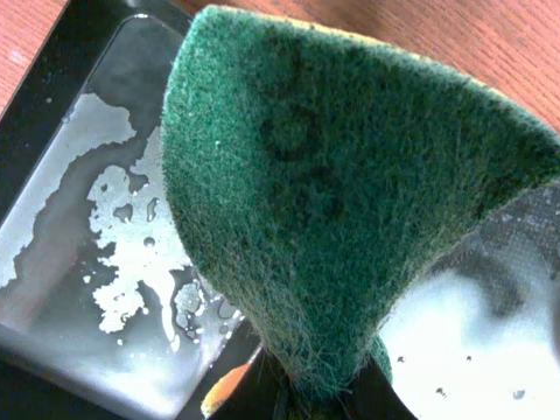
farther of the point at 187,371 and the point at 440,132	The point at 187,371.
farther of the point at 240,174 and the point at 533,251	The point at 533,251.
farther of the point at 481,369 and the point at 328,110	The point at 481,369.
the point at 179,261 distance to camera	26.8 cm.
